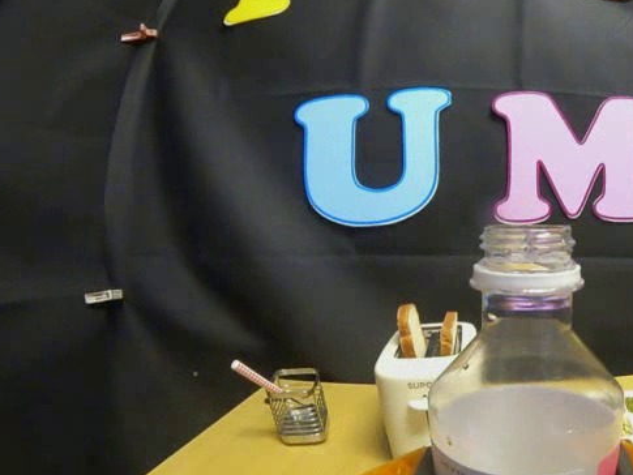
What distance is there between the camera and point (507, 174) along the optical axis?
74.3 centimetres

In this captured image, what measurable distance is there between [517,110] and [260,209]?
55.5cm

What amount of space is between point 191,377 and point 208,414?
0.337 ft

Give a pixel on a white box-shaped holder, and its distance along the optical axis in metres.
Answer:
(413,392), 0.424 metres

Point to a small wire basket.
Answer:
[298,405]

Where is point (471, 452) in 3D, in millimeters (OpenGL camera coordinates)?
(36, -67, -97)

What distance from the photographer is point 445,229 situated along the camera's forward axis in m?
0.77

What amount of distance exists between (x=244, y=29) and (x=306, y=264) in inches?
25.98

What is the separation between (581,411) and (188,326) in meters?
0.94

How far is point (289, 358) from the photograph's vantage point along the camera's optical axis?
2.833 feet

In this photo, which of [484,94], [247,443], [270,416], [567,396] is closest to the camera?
[567,396]

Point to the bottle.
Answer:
[525, 440]

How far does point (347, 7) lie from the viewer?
2.817ft

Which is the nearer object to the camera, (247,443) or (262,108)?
(247,443)

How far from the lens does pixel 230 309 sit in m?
0.90

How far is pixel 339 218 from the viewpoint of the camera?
83.1 centimetres

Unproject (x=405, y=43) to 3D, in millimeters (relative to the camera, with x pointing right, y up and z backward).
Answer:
(137, 465, -813)

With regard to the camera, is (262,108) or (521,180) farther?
(262,108)

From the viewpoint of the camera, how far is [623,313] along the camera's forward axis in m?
0.67

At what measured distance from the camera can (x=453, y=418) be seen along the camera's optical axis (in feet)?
0.34
